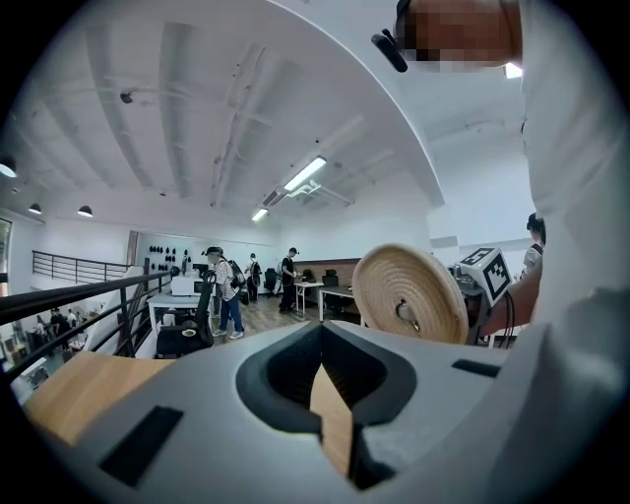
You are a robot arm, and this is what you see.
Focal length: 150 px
Input: Tell me how far into the scene the surface at (203, 162) sits, measured from the camera.
Output: approximately 270 centimetres
Input: How far does the camera sit from the surface at (342, 118)?
Output: approximately 179 centimetres
Input: How much is the distance from the surface at (433, 151) to the surface at (232, 311)?
Output: approximately 442 centimetres
Input: Find the distance between the surface at (346, 125) and the camera.
Output: approximately 187 centimetres
Input: Could you check which is nearer to the camera, the surface at (232, 311) or the surface at (391, 167)?
Output: the surface at (232, 311)
